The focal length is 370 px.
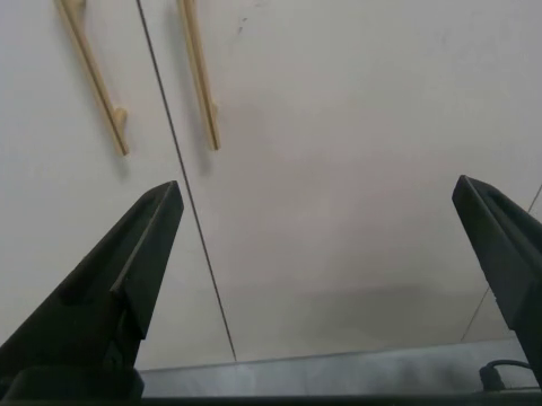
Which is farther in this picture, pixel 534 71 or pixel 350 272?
pixel 350 272

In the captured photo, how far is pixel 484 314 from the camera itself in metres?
0.555

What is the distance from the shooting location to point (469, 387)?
652 millimetres

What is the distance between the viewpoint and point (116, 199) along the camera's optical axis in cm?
35.6

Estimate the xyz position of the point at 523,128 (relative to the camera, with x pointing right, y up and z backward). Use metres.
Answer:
(0.248, 0.074, -0.339)

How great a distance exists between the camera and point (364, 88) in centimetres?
30.2

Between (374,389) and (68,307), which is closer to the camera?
(68,307)

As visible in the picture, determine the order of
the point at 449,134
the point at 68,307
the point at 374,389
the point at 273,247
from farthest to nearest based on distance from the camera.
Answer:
the point at 374,389 → the point at 273,247 → the point at 449,134 → the point at 68,307

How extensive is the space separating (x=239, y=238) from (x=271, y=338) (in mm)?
226

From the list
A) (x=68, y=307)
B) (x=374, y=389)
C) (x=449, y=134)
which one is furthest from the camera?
(x=374, y=389)

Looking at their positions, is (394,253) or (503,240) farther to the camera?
(394,253)

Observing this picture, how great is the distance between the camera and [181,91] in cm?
29.3

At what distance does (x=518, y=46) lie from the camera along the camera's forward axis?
28.7cm

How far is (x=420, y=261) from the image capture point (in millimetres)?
458

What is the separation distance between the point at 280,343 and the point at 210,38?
0.452m

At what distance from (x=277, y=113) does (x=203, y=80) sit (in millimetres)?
71

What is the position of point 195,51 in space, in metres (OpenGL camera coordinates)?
(-0.051, 0.104, -0.251)

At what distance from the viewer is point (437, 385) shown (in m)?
0.660

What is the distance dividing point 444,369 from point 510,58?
0.608m

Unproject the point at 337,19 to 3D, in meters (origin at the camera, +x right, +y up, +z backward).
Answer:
(0.049, 0.135, -0.265)

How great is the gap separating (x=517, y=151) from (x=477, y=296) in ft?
0.853

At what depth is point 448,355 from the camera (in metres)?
0.697

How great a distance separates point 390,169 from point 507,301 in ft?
0.919
